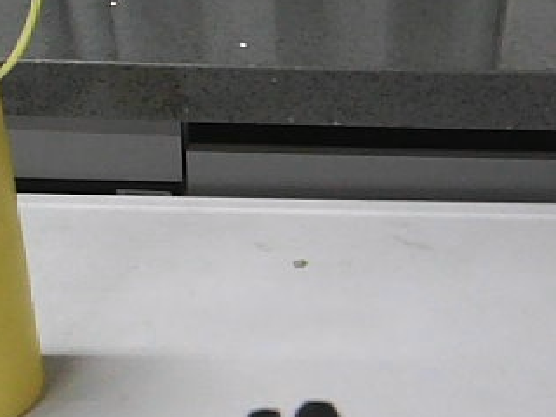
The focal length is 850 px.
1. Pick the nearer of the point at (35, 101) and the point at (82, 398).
the point at (82, 398)
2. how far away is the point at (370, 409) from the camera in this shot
~39.5 centimetres
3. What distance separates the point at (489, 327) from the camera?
~45.6 centimetres
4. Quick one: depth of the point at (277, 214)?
~57.6 centimetres
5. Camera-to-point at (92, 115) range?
~57.4 centimetres
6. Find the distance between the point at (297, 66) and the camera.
~55.4 centimetres
